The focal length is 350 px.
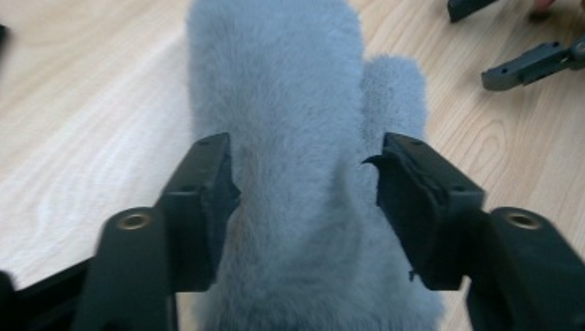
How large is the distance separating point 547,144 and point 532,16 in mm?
114

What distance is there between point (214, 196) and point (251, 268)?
48 mm

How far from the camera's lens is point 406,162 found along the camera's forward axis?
96 mm

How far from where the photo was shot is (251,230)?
0.128m

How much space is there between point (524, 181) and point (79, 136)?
256 mm

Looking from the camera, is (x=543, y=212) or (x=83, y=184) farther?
(x=543, y=212)

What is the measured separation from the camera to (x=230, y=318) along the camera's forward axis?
4.42 inches

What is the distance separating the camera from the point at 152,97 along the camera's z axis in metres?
0.189

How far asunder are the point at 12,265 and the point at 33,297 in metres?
0.115

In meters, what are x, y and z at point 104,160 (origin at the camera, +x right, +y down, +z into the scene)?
(-0.094, -0.002, 0.172)

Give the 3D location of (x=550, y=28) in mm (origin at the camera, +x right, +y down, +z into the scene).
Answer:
(200, -107, 276)

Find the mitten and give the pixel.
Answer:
[296, 160]

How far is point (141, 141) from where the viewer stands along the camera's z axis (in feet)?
0.588

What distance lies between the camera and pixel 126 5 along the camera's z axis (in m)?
0.208

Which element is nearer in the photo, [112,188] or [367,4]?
[112,188]

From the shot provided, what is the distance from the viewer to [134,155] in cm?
17.6

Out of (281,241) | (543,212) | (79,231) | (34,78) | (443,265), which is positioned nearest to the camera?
(443,265)

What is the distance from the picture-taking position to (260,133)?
152mm
